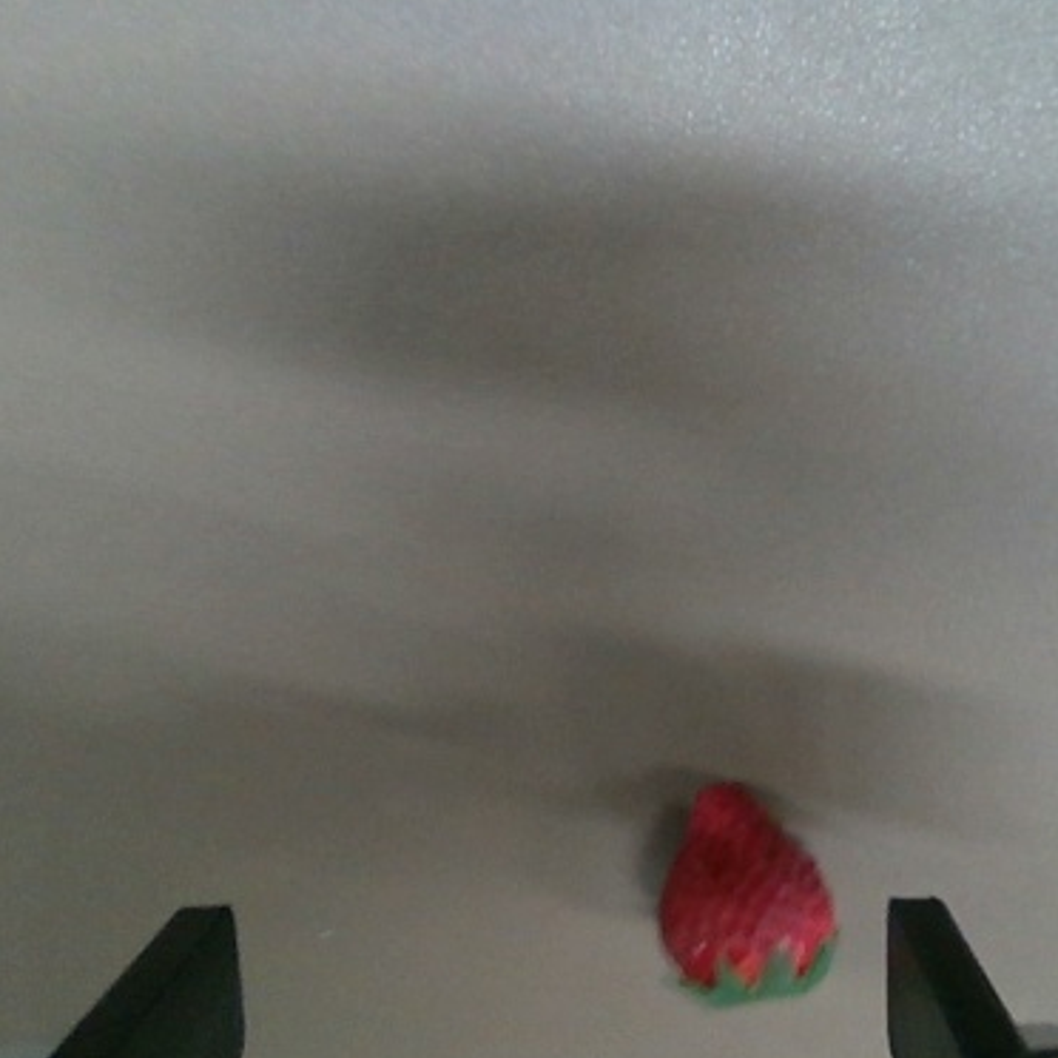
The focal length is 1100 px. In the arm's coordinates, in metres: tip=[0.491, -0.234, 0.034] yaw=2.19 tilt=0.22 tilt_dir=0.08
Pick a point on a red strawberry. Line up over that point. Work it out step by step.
Red strawberry: at (749, 905)
Spot straight below the gripper: (605, 771)
Gap right in the image ≈ 0.028 m
Gap up in the image ≈ -0.015 m
Image right, in the arm's axes = (cos(yaw), sin(yaw)) = (cos(2.19), sin(2.19)) = (-0.580, 0.814)
Image up, in the arm's axes = (-sin(yaw), cos(yaw)) = (-0.814, -0.580)
Move = gap right · image right + gap up · image up = 0.028 · (-0.580, 0.814) + (-0.015) · (-0.814, -0.580) = (-0.004, 0.031) m
Goal = tip + move = (0.491, -0.234) + (-0.004, 0.031) = (0.487, -0.203) m
Distance to move = √((-0.004)² + 0.031²) = 0.031 m
Lined up before moving (within 0.02 m)? 0.031 ≥ 0.02, so no
